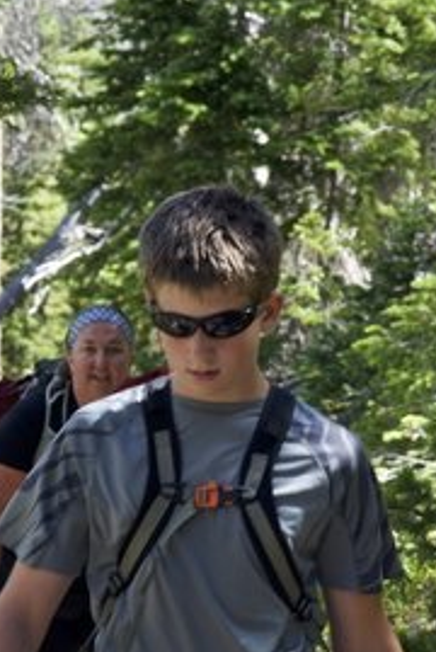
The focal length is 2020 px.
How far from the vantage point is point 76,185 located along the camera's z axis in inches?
810

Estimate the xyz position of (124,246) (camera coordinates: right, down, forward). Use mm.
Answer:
(-983, -842, 21356)

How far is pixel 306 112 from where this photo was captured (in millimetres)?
19520

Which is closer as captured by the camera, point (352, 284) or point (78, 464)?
point (78, 464)

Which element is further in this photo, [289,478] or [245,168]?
[245,168]

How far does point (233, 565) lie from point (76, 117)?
65.2 ft

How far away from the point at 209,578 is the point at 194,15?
16.7 m

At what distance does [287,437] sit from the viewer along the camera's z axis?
3.58 metres

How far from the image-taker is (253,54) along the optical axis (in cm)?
1970

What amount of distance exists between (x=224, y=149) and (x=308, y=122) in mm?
1077

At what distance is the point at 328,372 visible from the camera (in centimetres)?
1840

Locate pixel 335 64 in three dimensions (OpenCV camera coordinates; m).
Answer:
(1.16, -2.57, 19.94)

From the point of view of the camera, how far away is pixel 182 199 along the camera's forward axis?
3.66 m

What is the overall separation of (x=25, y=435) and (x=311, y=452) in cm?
249

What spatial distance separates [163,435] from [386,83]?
14.3 meters

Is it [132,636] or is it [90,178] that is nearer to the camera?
[132,636]

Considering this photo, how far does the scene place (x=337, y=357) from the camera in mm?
18500

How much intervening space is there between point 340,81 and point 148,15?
2033 mm

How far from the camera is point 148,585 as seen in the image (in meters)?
3.50

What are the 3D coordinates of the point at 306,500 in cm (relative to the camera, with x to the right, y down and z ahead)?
(16, 31, 355)

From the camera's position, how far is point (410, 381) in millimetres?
13249
